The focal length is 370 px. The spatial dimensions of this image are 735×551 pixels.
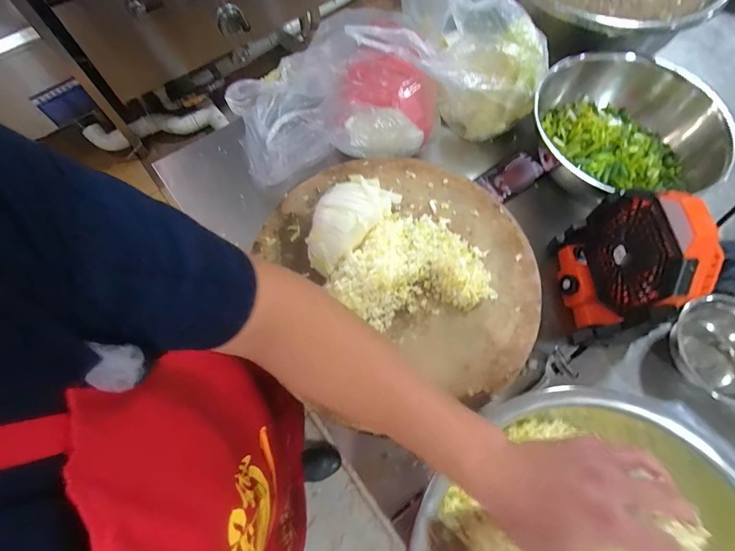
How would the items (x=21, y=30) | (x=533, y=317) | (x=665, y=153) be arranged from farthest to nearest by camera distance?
(x=21, y=30) → (x=665, y=153) → (x=533, y=317)

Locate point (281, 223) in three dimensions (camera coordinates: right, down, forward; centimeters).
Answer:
(-14.8, -9.0, 63.4)

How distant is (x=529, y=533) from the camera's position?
26.8 centimetres

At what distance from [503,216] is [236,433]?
0.515 m

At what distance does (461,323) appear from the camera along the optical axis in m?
0.561

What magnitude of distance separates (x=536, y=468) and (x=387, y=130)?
531 millimetres

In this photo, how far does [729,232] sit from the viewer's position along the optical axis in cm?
70.2

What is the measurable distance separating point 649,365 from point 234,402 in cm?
65.9

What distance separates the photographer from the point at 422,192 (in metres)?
0.645

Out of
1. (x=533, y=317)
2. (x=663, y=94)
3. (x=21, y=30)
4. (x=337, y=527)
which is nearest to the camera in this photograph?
(x=533, y=317)

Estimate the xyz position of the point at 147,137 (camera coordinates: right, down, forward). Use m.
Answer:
(-1.051, -0.658, 1.760)

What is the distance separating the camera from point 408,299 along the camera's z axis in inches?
22.70

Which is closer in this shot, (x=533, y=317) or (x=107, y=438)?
(x=107, y=438)

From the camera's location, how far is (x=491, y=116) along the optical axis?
0.721m

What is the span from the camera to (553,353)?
0.607 meters

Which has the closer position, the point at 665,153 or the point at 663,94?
the point at 663,94

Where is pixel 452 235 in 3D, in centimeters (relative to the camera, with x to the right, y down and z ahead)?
(14.0, -6.6, 60.9)

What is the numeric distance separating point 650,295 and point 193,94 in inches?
74.65

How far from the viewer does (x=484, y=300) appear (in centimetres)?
56.9

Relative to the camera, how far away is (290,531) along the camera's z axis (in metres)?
0.653

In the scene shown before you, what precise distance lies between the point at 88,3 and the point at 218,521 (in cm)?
151.6

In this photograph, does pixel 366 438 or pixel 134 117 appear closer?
pixel 366 438

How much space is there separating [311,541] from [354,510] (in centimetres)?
16.2
